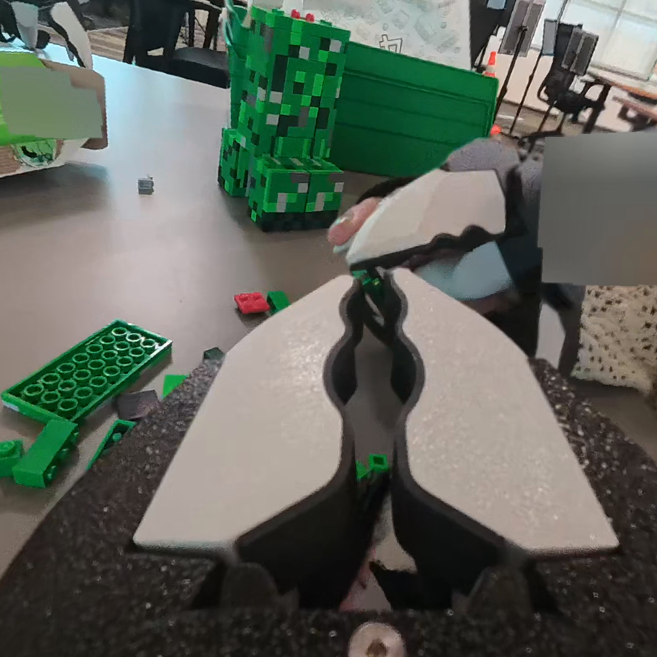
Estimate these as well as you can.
Distance from camera: which is greater, the green bin at (413, 108) or the studded plate at (91, 367)? -> The green bin
Distance from camera: which is greater, the spot at (223, 543) or the spot at (368, 53)? -> The spot at (368, 53)
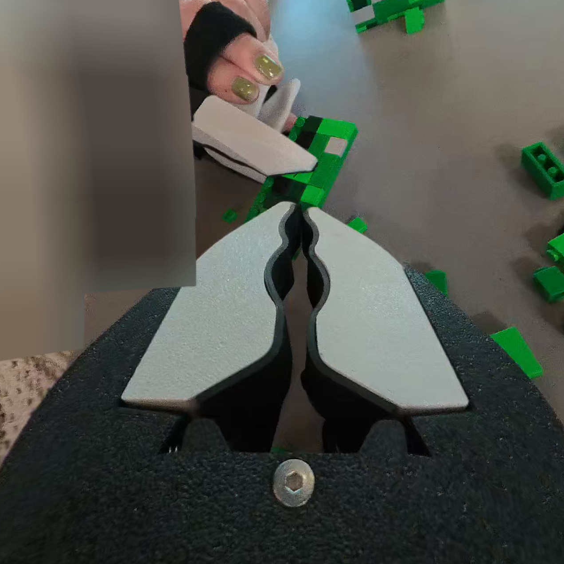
Distance from camera: which is greater, the grey table at (517, 69) or the spot at (71, 402)? -> The grey table at (517, 69)
Distance from camera: which is greater, the spot at (133, 430) or the spot at (473, 47)? -> The spot at (473, 47)
